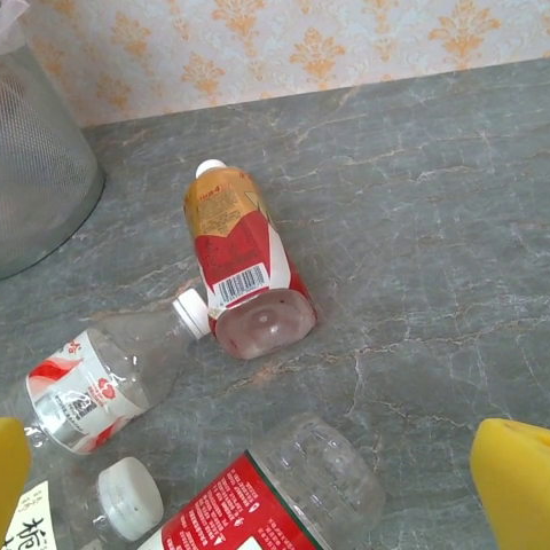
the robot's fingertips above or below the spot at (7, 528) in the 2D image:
above
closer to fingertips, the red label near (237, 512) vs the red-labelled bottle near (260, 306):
the red label
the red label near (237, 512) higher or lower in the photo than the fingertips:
lower
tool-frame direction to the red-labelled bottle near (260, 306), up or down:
down
